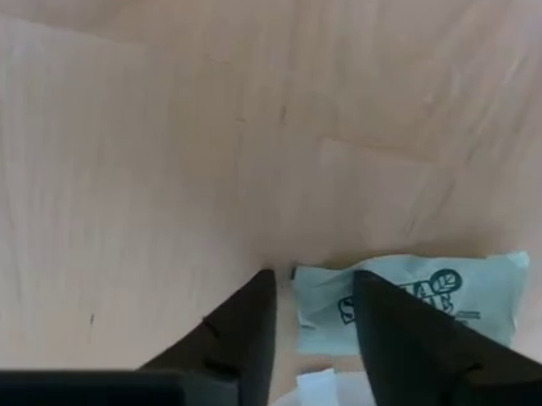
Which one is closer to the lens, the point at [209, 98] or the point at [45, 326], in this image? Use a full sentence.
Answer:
Between the point at [209, 98] and the point at [45, 326], the lens is nearest to the point at [209, 98].
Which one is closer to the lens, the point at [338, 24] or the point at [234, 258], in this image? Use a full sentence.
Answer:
Between the point at [338, 24] and the point at [234, 258], the lens is nearest to the point at [338, 24].
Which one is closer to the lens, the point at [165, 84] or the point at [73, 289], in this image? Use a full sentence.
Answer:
Between the point at [165, 84] and the point at [73, 289], the lens is nearest to the point at [165, 84].
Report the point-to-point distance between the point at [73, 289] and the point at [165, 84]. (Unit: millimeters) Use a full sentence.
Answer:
distance from the point at [73, 289] to the point at [165, 84] is roughly 60 mm
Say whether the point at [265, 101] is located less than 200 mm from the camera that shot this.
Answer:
Yep
